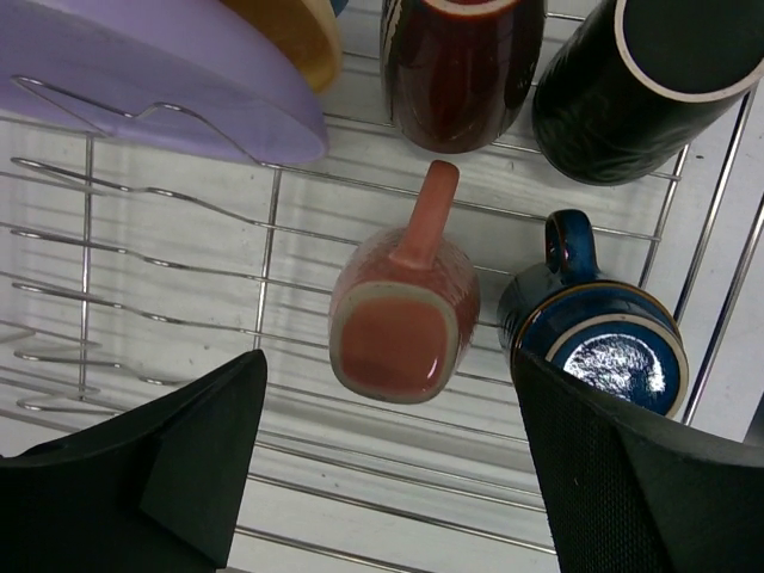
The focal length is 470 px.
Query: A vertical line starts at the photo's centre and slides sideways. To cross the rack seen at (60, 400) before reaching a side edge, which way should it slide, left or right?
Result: left
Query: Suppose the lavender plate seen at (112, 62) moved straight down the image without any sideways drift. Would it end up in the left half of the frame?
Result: yes
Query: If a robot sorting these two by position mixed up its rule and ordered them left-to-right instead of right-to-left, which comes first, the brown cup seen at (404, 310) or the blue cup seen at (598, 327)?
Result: the brown cup
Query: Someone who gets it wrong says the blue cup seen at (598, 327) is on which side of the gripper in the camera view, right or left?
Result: left
